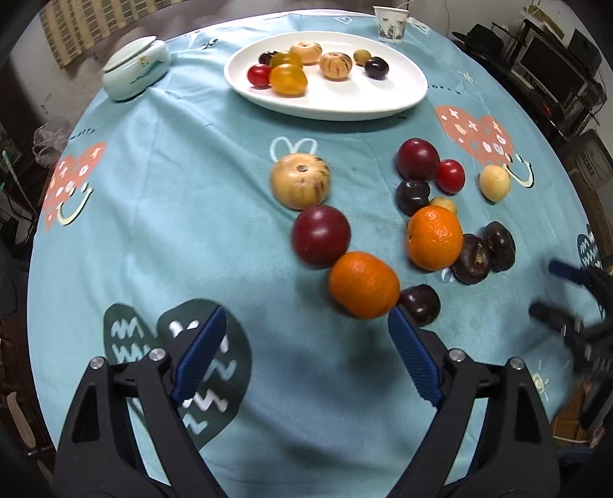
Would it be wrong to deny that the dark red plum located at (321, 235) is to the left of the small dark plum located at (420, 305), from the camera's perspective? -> yes
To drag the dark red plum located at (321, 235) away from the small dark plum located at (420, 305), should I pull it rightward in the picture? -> no
